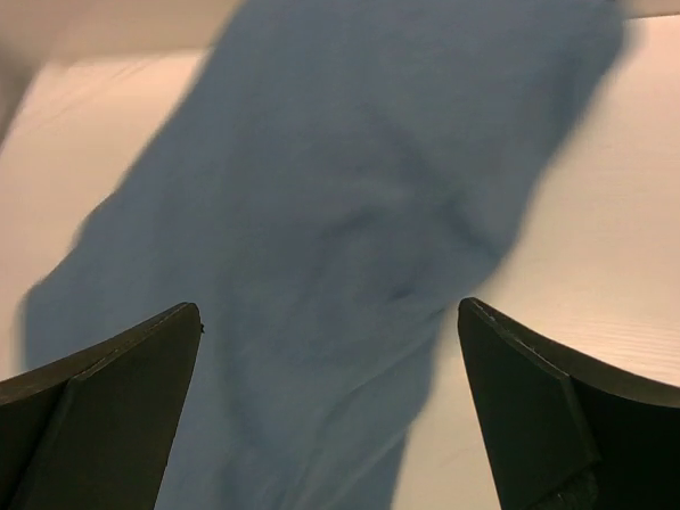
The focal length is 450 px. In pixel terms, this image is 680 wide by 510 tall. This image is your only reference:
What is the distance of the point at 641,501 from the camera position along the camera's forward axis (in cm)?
6.3

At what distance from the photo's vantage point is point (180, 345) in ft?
0.438

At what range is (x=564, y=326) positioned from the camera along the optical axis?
1.311 ft

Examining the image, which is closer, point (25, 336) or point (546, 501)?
point (546, 501)

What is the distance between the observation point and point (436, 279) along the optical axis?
1.383 feet

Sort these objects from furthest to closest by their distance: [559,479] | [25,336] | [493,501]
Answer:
1. [25,336]
2. [493,501]
3. [559,479]

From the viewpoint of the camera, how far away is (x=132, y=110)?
0.646m

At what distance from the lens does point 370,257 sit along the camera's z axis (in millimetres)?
433

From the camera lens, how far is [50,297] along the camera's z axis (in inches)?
21.50

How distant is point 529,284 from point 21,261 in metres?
0.612

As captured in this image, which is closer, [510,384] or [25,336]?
[510,384]

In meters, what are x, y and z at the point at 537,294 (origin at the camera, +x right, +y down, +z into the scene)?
(0.181, 0.036, 0.415)

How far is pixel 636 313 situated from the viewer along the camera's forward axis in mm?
392

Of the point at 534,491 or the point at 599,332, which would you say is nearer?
the point at 534,491

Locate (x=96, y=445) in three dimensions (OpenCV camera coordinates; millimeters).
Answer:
(-48, 37, 89)

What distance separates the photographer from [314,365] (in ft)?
1.345

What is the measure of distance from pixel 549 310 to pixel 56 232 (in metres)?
0.593

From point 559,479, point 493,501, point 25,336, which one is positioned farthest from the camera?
point 25,336

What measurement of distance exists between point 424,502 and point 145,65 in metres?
0.683

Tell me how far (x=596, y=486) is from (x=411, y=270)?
0.357 meters

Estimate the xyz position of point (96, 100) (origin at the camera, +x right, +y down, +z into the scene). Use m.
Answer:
(-0.365, -0.231, 0.676)

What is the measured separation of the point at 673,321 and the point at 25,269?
715 mm

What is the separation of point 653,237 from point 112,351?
460 mm
